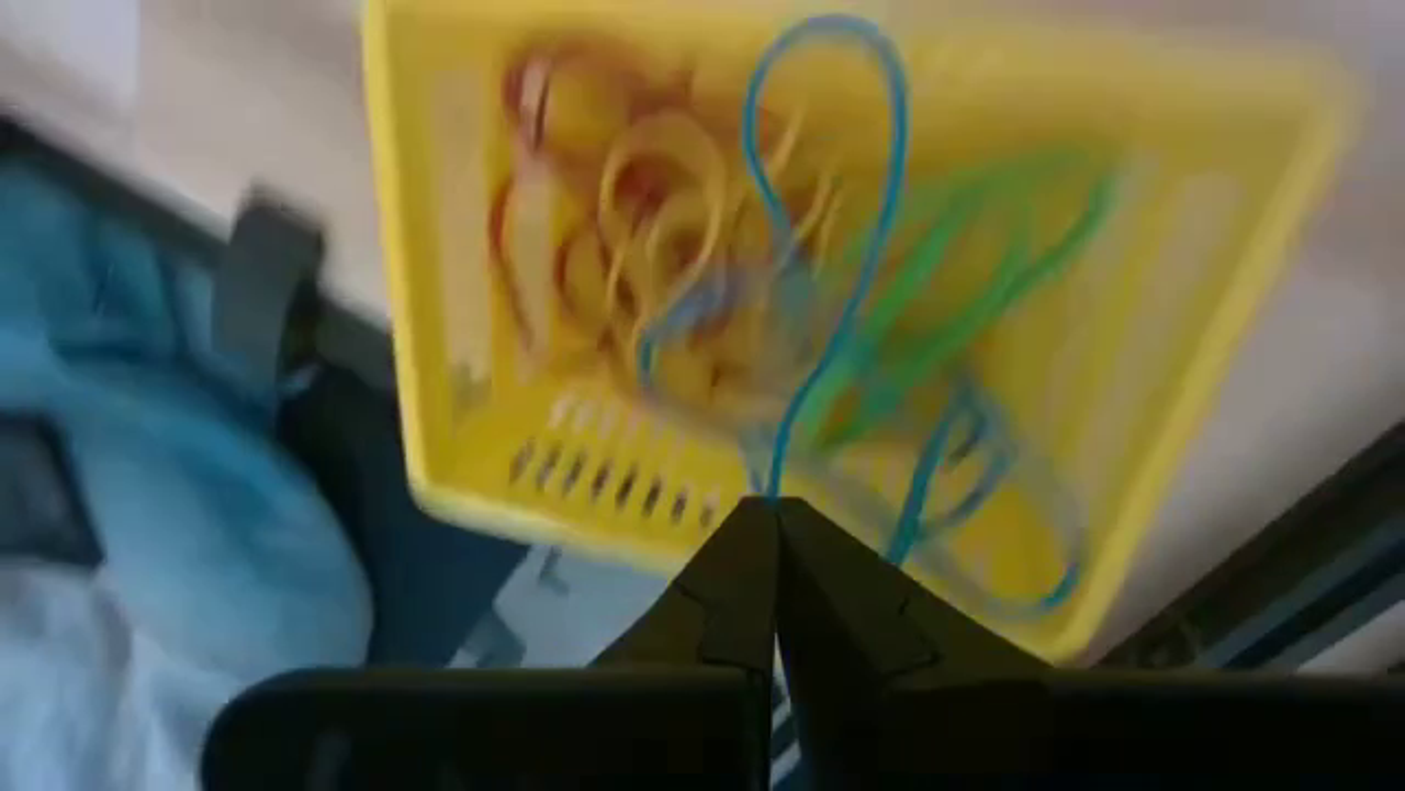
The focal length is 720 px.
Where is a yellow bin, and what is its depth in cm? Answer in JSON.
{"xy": [1188, 152], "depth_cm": 12.9}
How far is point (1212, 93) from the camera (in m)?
0.104
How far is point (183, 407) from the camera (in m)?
0.488
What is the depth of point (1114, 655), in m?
0.214
